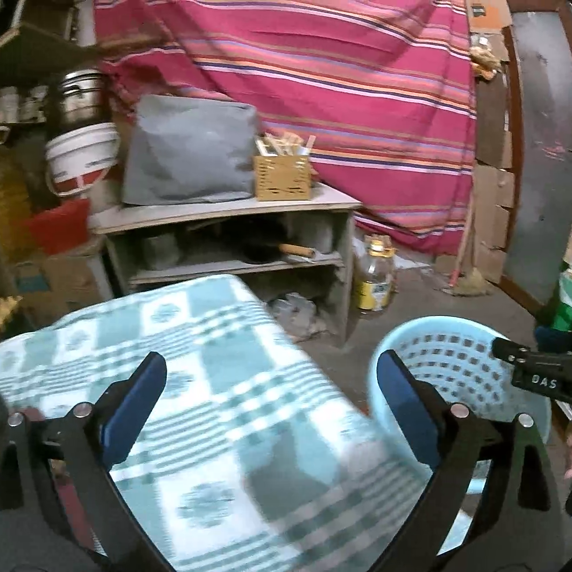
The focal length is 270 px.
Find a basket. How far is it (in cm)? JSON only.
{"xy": [283, 177], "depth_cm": 71.5}
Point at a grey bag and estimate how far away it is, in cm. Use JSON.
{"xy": [193, 149], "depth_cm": 69.4}
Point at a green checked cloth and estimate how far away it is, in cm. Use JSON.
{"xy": [254, 467], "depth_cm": 19.3}
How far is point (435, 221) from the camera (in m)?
1.221
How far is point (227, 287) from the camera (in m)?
0.457
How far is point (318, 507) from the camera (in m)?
0.155
